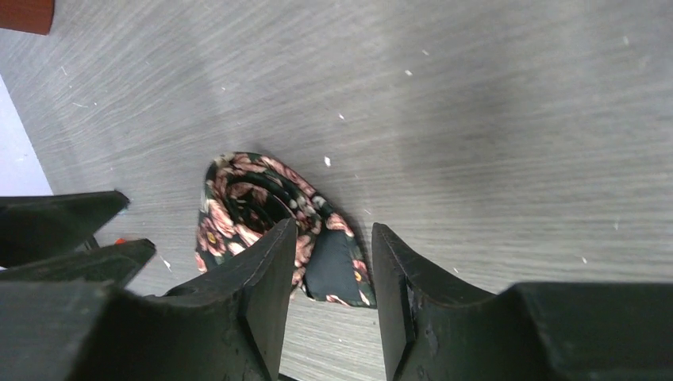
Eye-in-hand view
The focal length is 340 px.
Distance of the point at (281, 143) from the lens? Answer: 0.222 meters
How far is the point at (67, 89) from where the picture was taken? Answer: 0.391 meters
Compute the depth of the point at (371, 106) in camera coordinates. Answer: 0.177 meters
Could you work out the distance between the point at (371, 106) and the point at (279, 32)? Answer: 0.071 meters
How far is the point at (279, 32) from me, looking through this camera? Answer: 0.195 meters
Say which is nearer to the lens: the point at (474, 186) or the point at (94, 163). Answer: The point at (474, 186)
